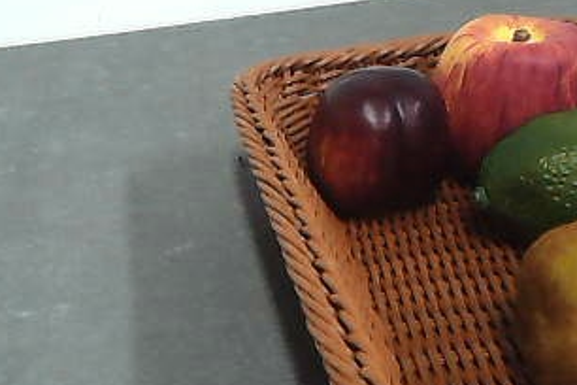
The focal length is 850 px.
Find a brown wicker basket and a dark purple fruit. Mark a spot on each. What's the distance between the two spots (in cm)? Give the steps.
Brown wicker basket: at (404, 295), depth ~ 33.4 cm
Dark purple fruit: at (378, 131), depth ~ 35.5 cm
Gap in the image plane ~ 6.8 cm
Depth gap = 35.5 - 33.4 = 2.1 cm
Straight-line distance = sqrt(gap in the image plane**2 + depth gap**2) = sqrt(6.8**2 + 2.1**2) = 7.1 cm
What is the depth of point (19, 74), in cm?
64.5
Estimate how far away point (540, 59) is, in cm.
35.5
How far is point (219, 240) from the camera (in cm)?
40.6
